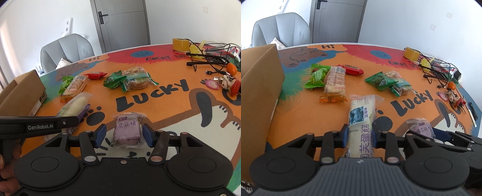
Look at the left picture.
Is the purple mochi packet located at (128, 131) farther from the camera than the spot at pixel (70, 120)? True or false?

false

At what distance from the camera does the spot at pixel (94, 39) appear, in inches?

65.6 in

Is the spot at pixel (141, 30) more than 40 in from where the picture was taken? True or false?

true

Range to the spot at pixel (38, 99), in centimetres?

24.8 cm

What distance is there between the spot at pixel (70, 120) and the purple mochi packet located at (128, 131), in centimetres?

9.5 cm

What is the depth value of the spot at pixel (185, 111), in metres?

0.178 m

